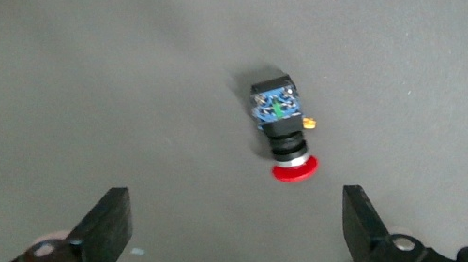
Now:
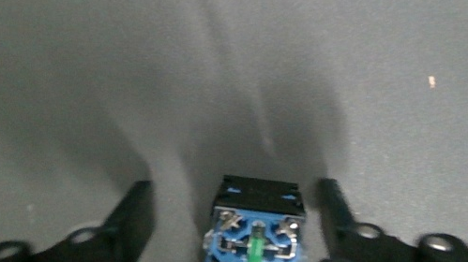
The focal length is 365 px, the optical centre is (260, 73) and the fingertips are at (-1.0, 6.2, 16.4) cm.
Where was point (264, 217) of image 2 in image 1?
[275, 92]
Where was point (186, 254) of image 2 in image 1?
[249, 130]
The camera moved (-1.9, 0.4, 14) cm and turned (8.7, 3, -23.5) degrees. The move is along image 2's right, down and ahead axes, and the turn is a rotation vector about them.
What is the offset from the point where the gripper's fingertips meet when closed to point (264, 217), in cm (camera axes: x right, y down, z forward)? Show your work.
In image 1: (275, 92)
Lens distortion: small
Without the rotation = (275, 92) rotated by (-8.7, -3, 23.5) degrees = (236, 148)
Parallax in y = 148 - 217 = -69 px
Pixels from centre = 148 - 73 = 75 px
Depth = (focal length · move down - pixels from centre · move ahead) / parallax = (365 · 0.4 - 75 · 14) / (-69) = (146 - 1050) / (-69) = -904 / (-69) = 13.1 cm
Right of the camera = (x - centre x) · depth / focal length = (264 - 260) · 13.1 / 365 = 0.1 cm
Down from the camera = (y - centre y) · depth / focal length = (217 - 73) · 13.1 / 365 = 5.2 cm
Offset = (right, down, depth) - fingertips = (0.1, 5.2, 13.1) - (-1.0, 6.2, 16.4) = (1.1, -1.0, -3.3) cm
Between the fingers? maybe
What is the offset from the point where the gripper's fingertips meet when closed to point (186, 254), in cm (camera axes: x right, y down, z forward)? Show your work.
In image 1: (249, 130)
Lens distortion: small
Without the rotation = (249, 130) rotated by (-8.7, -3, 23.5) degrees = (195, 174)
Parallax in y = 174 - 254 = -80 px
Pixels from centre = 174 - 73 = 101 px
Depth = (focal length · move down - pixels from centre · move ahead) / parallax = (365 · 0.4 - 101 · 14) / (-80) = (146 - 1414) / (-80) = -1268 / (-80) = 15.8 cm
Right of the camera = (x - centre x) · depth / focal length = (186 - 260) · 15.8 / 365 = -3.2 cm
Down from the camera = (y - centre y) · depth / focal length = (254 - 73) · 15.8 / 365 = 7.8 cm
Offset = (right, down, depth) - fingertips = (-3.2, 7.8, 15.8) - (-1.0, 6.2, 16.4) = (-2.2, 1.6, -0.6) cm
Between the fingers? maybe
